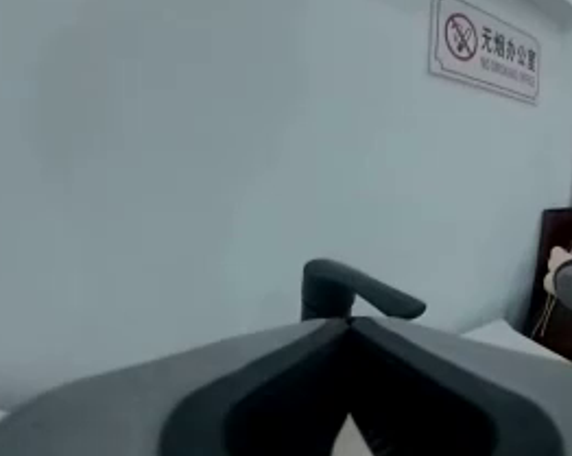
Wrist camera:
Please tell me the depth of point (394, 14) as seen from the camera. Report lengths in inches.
12.1

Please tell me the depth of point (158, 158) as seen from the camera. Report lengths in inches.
11.1

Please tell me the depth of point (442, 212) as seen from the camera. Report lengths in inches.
15.8

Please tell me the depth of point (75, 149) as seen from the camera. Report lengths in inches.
10.2

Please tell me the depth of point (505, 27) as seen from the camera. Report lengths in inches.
14.2

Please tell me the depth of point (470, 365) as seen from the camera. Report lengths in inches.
2.9

